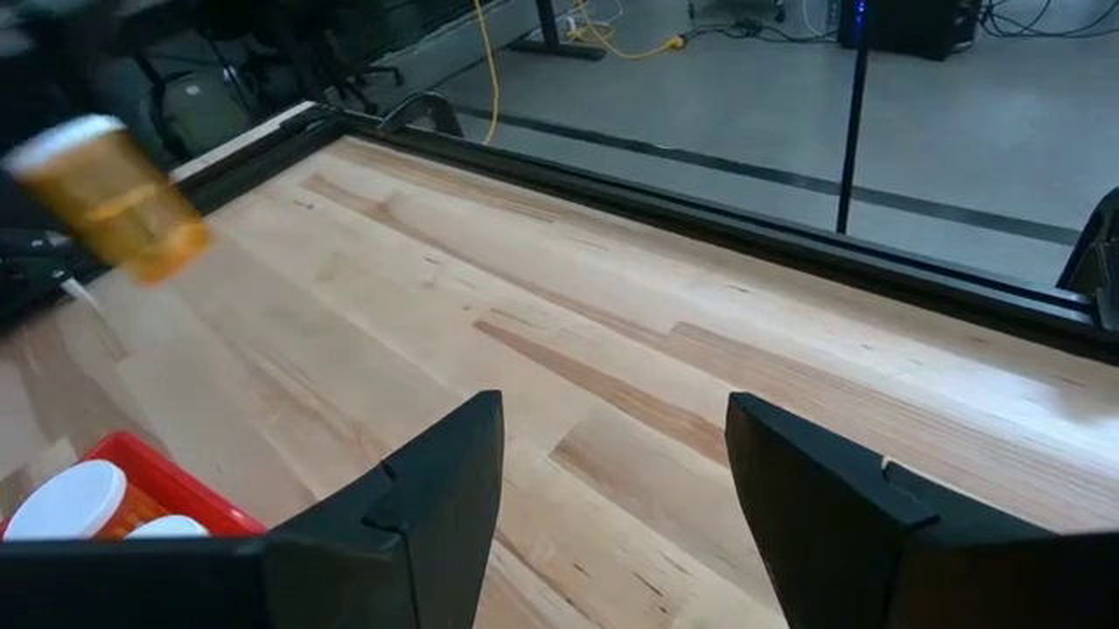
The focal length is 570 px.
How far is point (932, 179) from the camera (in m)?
1.796
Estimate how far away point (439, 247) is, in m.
0.453
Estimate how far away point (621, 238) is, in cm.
41.0
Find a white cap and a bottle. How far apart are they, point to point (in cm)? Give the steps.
White cap: at (67, 509), depth: about 23.8 cm
Bottle: at (79, 165), depth: about 23.2 cm
Difference across the image: about 14.5 cm
Depth difference = 23.8 - 23.2 = 0.6 cm
Distance = sqrt(difference across the image^2 + depth difference^2) = sqrt(14.5^2 + 0.6^2) = 14.5 cm
